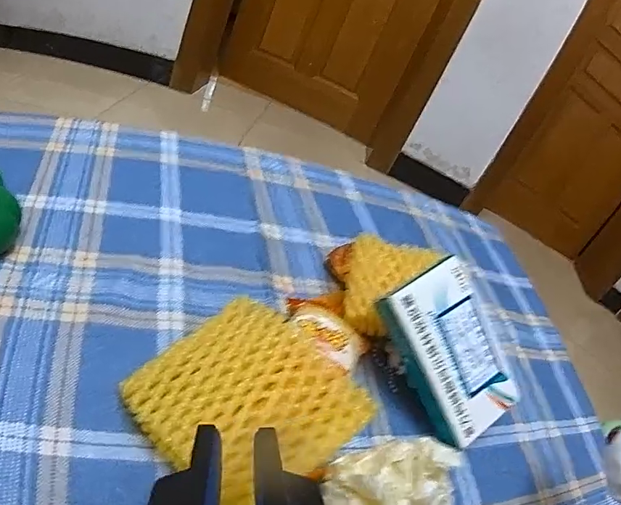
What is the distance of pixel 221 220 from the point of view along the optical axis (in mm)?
283

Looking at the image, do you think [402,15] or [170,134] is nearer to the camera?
[170,134]

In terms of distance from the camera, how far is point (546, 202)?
2.056 meters

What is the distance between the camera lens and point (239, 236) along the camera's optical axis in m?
0.279

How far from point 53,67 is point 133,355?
6.389ft

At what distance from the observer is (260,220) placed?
29.9 centimetres

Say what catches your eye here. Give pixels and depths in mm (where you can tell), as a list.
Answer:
- yellow foam net (249,382)
- orange snack wrapper (333,331): 215 mm
- white-and-teal box (449,350): 213 mm
- crumpled cream wrapper (395,484): 139 mm

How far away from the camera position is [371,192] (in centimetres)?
39.7

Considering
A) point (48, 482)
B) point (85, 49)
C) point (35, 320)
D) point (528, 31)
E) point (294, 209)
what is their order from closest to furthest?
1. point (48, 482)
2. point (35, 320)
3. point (294, 209)
4. point (528, 31)
5. point (85, 49)

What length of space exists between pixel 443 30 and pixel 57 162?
1.603m

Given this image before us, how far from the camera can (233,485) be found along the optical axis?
133 mm

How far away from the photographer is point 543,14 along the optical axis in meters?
1.347

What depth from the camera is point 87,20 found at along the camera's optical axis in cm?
158.6

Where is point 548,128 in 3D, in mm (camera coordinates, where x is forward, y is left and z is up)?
(1824, -1116, 612)

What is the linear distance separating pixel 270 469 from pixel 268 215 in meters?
0.228

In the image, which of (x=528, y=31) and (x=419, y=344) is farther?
(x=528, y=31)

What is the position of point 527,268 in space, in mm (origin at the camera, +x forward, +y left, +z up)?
(1859, -989, -36)

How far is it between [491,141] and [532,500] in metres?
1.728
